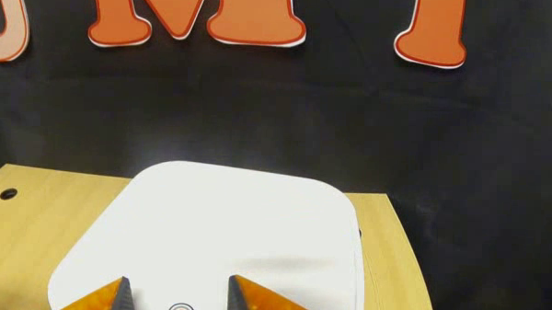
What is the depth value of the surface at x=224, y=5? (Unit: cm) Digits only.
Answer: 36
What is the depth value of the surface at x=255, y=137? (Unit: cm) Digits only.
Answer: 52
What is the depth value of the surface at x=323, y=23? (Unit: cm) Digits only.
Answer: 39
